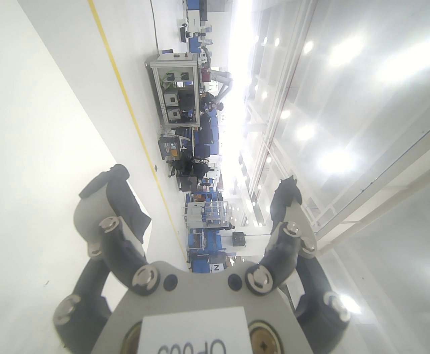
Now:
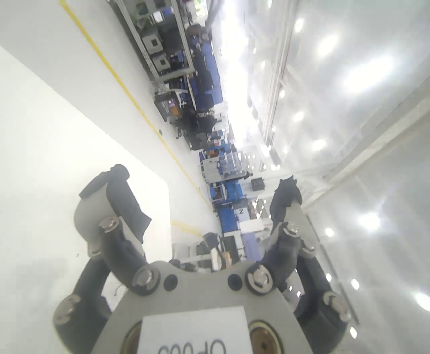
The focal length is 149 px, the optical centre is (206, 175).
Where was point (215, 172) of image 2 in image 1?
[198, 218]
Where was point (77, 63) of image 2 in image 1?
[104, 99]
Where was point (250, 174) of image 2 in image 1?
[232, 226]
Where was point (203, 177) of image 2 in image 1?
[184, 220]
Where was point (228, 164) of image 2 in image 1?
[212, 212]
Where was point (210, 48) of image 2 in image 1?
[215, 113]
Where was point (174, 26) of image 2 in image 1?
[191, 92]
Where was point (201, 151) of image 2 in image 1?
[188, 193]
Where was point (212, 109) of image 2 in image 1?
[207, 158]
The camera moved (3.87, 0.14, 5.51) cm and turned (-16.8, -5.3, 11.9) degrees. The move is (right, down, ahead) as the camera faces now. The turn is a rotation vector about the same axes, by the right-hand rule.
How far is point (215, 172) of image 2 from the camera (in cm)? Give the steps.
In image 1: (198, 218)
Lens distortion: small
Corrected for the turn = (198, 218) rotated by (16.8, 5.3, -11.9) degrees = (216, 173)
Parallax in x = 216 - 215 = 1 px, too small to triangulate
Depth: about 631.4 cm
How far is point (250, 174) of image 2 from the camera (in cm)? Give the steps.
In image 1: (232, 226)
Lens distortion: small
Corrected for the turn = (232, 226) rotated by (16.8, 5.3, -11.9) degrees = (250, 174)
Parallax in x = 250 - 250 = 0 px, too small to triangulate
Depth: about 677.2 cm
